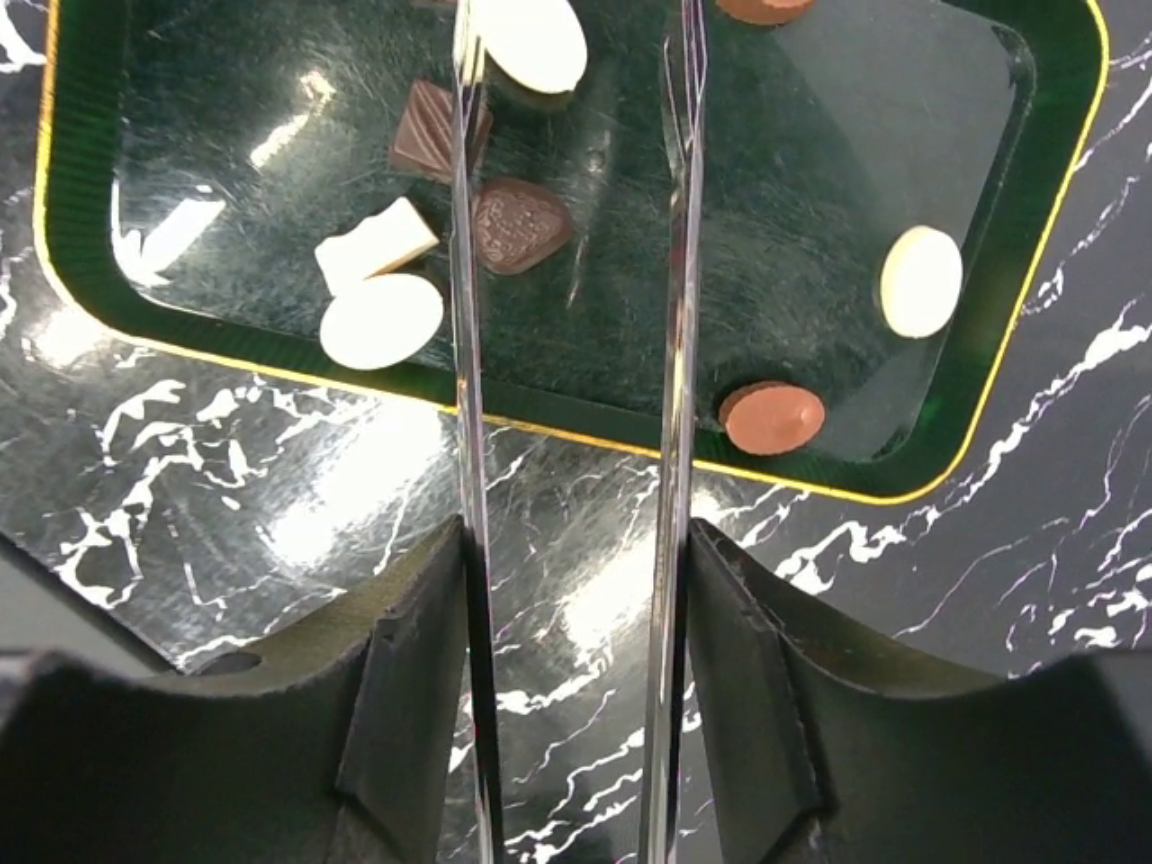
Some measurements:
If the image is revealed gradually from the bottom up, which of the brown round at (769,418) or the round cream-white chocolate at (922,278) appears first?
the brown round

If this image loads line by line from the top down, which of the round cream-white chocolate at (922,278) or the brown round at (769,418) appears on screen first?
the round cream-white chocolate

